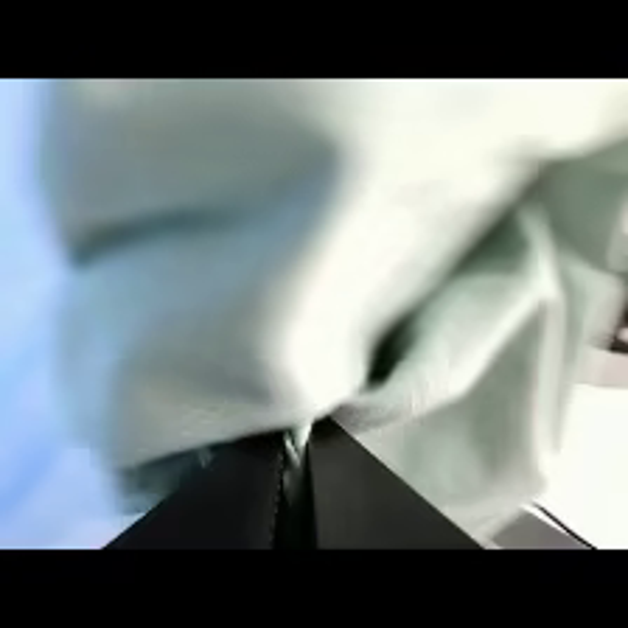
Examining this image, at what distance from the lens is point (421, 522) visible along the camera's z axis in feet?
0.352

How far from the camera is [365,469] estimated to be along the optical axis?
0.127m

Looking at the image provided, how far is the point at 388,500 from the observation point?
115 mm

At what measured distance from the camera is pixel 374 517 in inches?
4.35

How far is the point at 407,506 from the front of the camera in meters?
0.113
